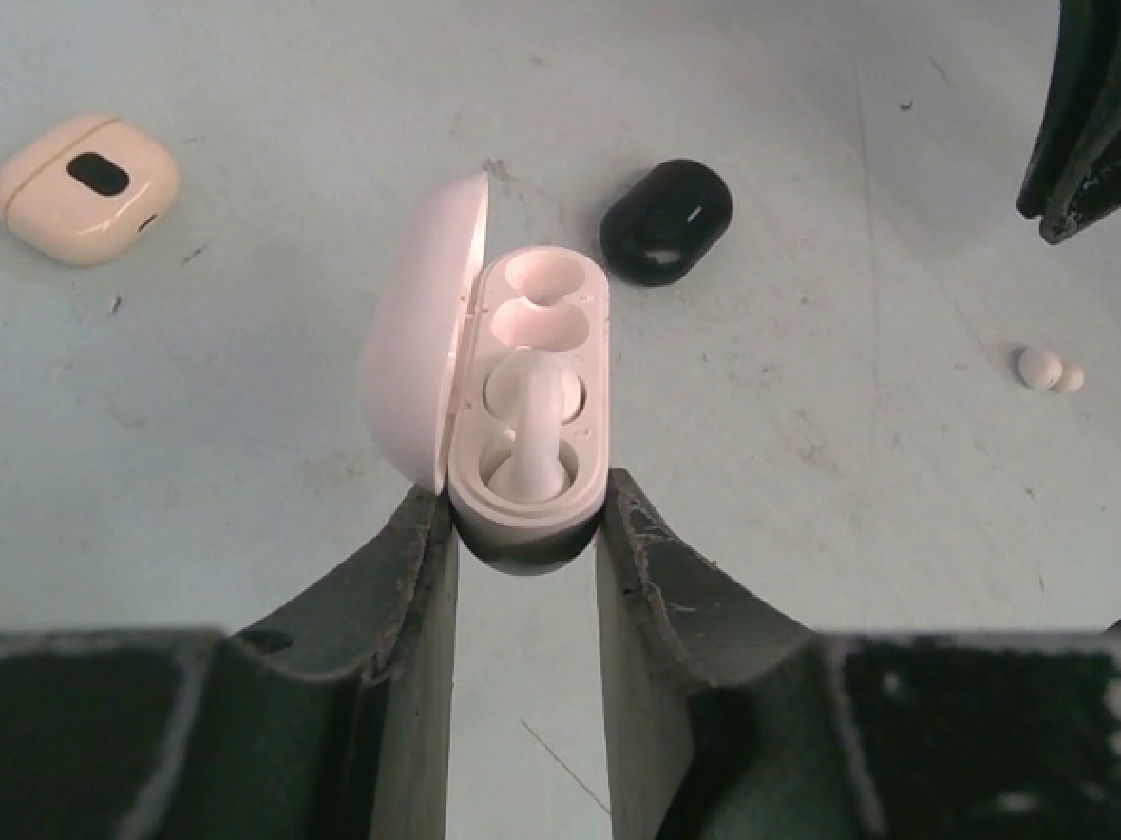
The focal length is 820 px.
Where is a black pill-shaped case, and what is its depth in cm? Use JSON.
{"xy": [664, 227], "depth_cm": 31.5}
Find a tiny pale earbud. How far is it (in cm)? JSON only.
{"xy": [529, 477], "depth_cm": 12.3}
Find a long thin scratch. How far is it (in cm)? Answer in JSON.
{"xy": [523, 721], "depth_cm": 24.0}
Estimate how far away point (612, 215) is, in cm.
31.9
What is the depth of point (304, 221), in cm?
30.1
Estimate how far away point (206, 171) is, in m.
0.299
